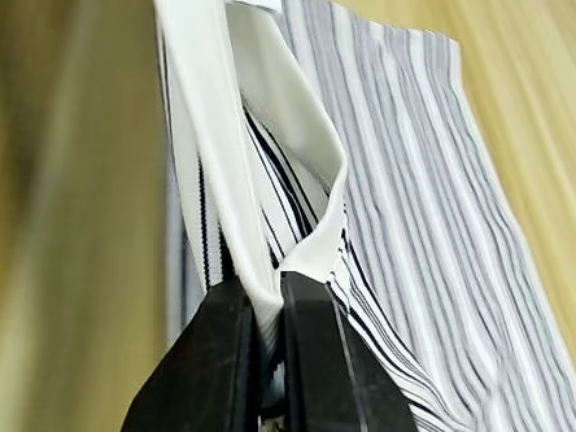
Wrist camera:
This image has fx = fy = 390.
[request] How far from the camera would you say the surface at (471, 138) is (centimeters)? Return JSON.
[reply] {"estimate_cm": 34.1}
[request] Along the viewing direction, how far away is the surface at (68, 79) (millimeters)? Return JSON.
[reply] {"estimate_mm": 182}
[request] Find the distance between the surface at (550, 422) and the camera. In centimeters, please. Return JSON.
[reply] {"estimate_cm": 22.5}
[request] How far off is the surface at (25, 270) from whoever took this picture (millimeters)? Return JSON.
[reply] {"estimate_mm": 136}
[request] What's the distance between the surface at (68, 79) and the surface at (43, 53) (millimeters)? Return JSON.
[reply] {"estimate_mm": 16}
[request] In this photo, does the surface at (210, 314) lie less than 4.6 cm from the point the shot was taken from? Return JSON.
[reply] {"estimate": false}
